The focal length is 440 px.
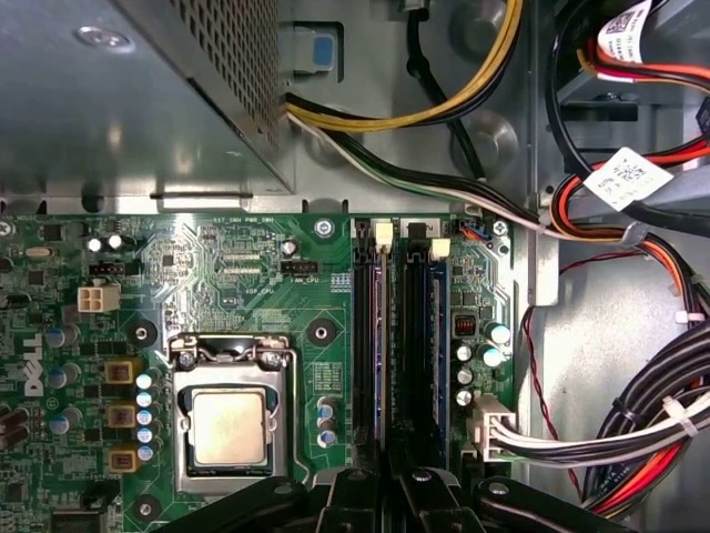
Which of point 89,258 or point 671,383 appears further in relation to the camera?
point 89,258

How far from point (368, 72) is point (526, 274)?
112mm

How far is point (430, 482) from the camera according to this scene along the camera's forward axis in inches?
4.11

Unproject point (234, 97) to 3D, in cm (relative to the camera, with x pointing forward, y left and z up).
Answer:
(9.3, 2.5, 3.7)

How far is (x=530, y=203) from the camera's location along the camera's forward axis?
0.189 metres

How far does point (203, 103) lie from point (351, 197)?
0.388ft

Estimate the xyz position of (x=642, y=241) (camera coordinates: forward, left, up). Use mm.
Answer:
(155, -103, 11)

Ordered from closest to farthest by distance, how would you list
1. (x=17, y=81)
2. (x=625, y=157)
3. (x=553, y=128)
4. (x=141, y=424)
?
(x=17, y=81) < (x=625, y=157) < (x=553, y=128) < (x=141, y=424)

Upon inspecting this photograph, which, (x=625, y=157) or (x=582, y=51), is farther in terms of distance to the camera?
(x=582, y=51)

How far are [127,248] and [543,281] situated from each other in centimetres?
17.7

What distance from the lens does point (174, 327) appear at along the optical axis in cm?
18.3

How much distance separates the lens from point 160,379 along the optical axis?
0.182 meters

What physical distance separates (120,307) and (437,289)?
0.131 meters

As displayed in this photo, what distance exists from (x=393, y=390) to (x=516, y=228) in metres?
0.086

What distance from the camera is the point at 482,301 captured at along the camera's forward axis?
183 millimetres

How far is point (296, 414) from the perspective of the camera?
7.18 inches

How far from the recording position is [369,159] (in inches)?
6.81

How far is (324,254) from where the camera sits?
0.601ft

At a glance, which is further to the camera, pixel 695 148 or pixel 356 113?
pixel 356 113

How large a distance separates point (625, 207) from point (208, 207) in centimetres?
15.2

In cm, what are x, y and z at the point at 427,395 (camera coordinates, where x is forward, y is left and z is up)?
(16.8, -2.8, -4.7)

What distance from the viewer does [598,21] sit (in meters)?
0.133

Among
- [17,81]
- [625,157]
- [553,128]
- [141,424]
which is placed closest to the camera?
[17,81]
